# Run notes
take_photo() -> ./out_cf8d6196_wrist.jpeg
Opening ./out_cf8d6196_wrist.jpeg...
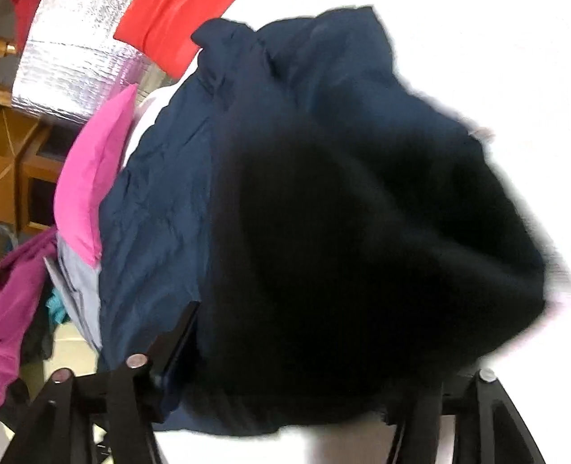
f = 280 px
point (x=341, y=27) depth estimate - 158 mm
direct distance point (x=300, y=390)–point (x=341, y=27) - 220 mm
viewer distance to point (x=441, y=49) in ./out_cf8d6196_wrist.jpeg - 113 mm
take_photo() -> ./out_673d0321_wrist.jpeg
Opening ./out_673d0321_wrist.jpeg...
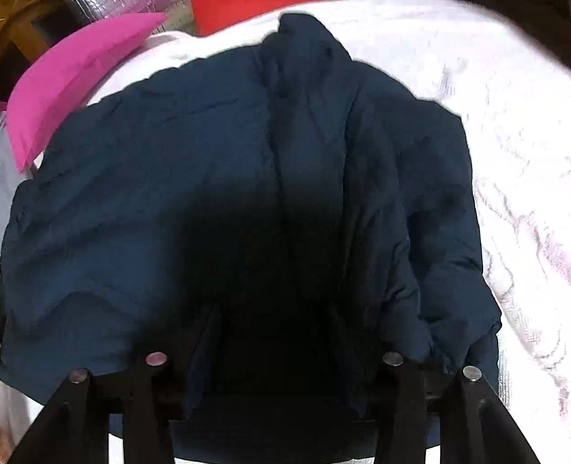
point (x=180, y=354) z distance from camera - 78 mm
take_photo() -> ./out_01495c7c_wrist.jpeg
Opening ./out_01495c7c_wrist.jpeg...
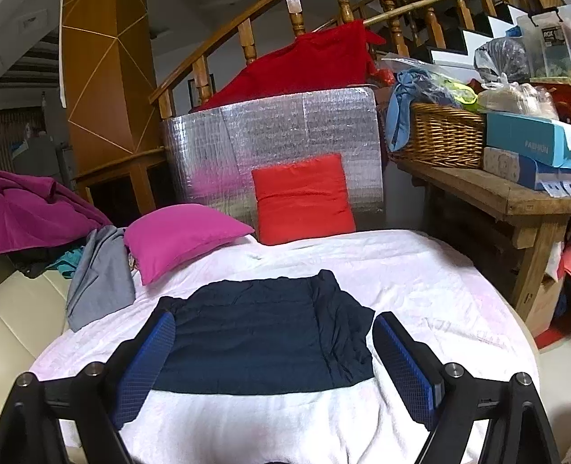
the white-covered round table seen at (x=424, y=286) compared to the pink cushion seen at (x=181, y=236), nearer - the white-covered round table
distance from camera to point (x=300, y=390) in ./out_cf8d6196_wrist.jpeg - 85 mm
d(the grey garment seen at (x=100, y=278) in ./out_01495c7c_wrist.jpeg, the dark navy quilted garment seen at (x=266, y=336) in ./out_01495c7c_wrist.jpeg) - 652 mm
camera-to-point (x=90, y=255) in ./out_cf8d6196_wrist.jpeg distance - 508 mm
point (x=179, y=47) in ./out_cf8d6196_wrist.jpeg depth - 548 mm
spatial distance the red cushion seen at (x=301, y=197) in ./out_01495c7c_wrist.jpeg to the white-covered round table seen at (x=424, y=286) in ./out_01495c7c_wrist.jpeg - 652 mm
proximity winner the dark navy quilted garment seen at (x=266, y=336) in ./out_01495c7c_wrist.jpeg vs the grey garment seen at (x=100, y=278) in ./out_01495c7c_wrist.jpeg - the dark navy quilted garment
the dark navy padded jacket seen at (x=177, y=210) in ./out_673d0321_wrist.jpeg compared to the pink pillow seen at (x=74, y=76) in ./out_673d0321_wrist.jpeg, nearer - the dark navy padded jacket
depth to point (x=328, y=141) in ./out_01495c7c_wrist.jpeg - 1218 mm
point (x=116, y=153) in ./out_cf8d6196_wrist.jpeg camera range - 532 mm
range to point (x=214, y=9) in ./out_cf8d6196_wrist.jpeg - 488 mm
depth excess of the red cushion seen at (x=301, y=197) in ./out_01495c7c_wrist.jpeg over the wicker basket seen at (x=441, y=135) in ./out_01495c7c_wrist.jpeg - 373 mm
